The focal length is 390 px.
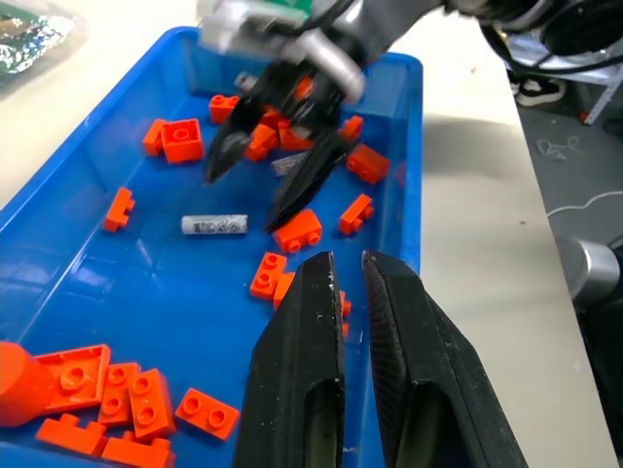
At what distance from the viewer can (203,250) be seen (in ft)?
0.877

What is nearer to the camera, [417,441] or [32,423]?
[417,441]

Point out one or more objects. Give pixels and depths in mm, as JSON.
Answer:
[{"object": "battery", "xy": [215, 224], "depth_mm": 268}]

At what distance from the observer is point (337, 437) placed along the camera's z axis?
0.063 metres

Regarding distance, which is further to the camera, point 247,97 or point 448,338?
point 247,97

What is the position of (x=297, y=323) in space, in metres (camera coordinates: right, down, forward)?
(-0.002, 0.016, 0.067)

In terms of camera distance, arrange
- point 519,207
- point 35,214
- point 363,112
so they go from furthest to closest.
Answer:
1. point 363,112
2. point 519,207
3. point 35,214

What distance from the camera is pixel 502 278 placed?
0.275m

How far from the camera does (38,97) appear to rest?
0.383 m

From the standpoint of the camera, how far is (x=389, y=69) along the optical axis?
340 mm

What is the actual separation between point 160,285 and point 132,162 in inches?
4.55

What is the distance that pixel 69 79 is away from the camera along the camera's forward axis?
40.5cm

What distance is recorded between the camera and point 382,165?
1.002ft

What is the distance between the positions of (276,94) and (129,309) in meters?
0.164

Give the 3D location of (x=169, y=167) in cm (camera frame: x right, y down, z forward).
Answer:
(-11.5, -5.4, 31.5)

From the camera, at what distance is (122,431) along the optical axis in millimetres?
192

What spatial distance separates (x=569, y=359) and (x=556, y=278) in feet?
0.205

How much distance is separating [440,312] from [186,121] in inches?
11.77
